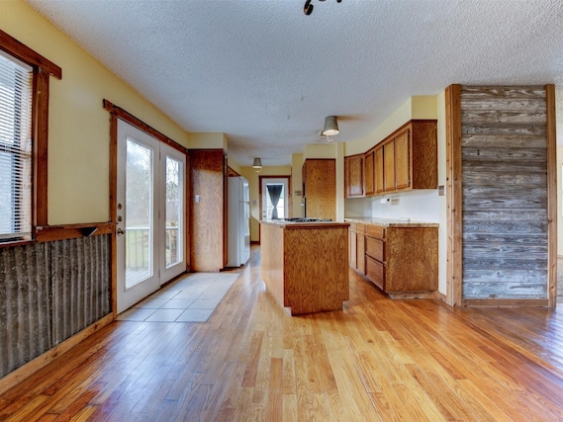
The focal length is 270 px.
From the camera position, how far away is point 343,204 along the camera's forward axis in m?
5.32

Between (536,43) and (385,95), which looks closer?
(536,43)

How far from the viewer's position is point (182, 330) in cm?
232

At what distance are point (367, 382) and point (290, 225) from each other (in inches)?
56.8

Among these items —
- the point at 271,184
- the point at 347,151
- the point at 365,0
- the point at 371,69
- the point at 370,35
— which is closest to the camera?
the point at 365,0

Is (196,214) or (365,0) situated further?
(196,214)

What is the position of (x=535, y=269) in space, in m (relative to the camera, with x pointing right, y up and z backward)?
(2.74, -0.63, -2.94)

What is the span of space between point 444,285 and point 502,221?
91cm

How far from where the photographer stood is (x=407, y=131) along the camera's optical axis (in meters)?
3.31

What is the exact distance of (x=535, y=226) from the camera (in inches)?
115

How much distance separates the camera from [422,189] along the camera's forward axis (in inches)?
128

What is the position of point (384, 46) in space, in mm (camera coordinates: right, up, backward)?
(834, 1337, -2196)

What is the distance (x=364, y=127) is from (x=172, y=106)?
9.61 ft

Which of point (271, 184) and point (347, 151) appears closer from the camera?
point (347, 151)

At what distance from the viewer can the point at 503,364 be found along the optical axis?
72.6 inches

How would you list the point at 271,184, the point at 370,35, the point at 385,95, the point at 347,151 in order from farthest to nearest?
the point at 271,184 → the point at 347,151 → the point at 385,95 → the point at 370,35

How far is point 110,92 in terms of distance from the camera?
8.33ft

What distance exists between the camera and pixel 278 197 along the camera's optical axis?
26.9ft

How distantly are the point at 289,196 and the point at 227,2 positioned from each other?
644 centimetres

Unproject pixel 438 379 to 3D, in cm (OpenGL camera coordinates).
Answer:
(97, -104, -166)

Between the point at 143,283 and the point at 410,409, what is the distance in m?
2.89

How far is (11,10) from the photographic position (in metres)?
1.61

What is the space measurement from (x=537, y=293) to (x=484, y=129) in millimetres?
1855
